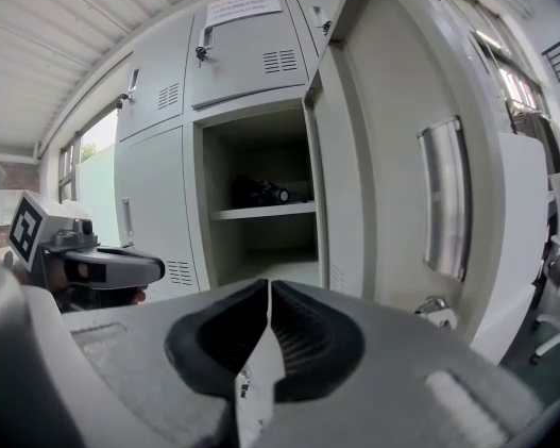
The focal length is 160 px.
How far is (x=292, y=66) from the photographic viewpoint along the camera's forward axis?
23.5 centimetres

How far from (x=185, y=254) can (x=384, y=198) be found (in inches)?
15.22

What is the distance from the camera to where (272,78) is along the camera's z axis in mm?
244

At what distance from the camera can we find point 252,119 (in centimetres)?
35.5

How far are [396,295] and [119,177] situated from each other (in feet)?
2.071

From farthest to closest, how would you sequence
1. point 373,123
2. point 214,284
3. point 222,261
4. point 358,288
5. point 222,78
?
point 222,261 > point 214,284 > point 222,78 > point 358,288 > point 373,123

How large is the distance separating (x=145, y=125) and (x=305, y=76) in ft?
1.374

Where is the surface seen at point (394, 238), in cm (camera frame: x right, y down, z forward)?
(9.9, 1.5, 12.6)

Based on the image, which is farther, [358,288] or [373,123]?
[358,288]

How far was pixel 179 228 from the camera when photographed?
0.328 metres

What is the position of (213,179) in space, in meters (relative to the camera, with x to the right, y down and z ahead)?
(-0.194, -0.127, 0.428)

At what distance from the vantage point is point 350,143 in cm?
14.9

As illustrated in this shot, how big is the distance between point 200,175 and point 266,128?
24.5 cm

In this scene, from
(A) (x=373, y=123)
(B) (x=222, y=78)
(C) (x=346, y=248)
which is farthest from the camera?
(B) (x=222, y=78)

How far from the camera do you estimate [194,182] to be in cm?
30.5

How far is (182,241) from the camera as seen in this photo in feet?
1.093

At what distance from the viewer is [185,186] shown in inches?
12.15

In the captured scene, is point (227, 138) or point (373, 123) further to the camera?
point (227, 138)

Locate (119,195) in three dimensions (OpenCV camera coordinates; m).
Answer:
(-0.464, -0.069, 0.334)

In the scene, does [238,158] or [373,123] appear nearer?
[373,123]

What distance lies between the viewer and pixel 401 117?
8.7cm

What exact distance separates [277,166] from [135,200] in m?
0.537

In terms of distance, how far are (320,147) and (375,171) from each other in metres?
0.154
